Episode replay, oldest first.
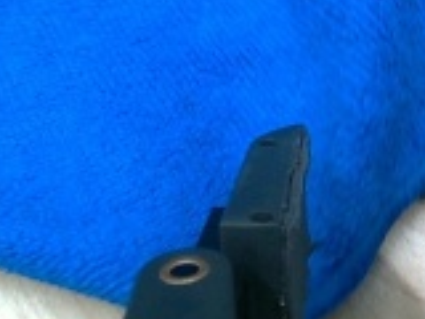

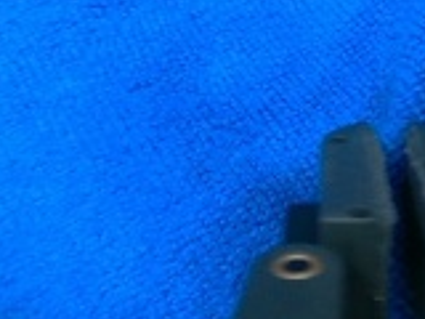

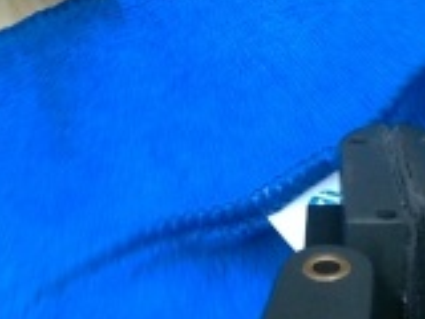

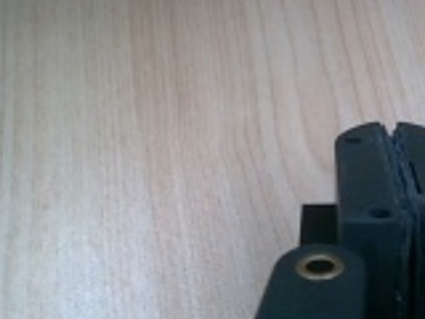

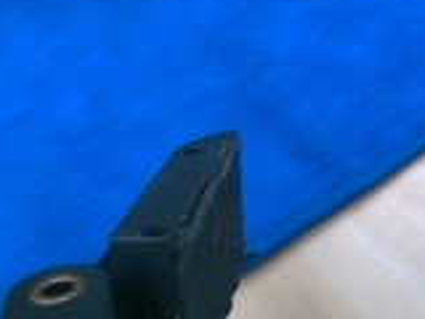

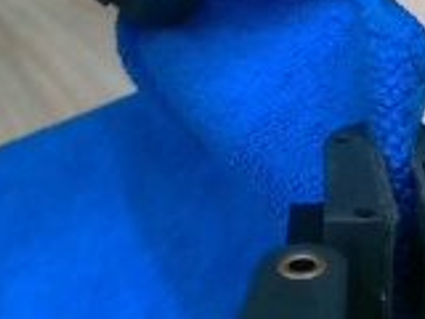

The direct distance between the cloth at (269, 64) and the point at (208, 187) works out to 74 mm.
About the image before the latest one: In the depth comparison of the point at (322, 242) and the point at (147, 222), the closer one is the point at (147, 222).
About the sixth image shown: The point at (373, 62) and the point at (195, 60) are 71 mm apart.
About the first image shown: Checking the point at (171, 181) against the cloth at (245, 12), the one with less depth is the point at (171, 181).
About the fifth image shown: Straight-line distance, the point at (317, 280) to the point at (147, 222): 95 mm.
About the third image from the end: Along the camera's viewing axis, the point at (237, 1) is 164 mm out.
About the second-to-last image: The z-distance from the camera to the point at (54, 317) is 66 mm.
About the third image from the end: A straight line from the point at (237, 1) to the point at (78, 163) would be 62 mm long.
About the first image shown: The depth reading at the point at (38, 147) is 131 mm.
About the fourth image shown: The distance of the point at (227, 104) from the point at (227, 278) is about 44 mm.
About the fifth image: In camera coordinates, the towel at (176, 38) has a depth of 204 mm.
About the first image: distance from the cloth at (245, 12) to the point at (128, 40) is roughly 32 mm
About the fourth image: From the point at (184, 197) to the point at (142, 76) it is 36 mm.
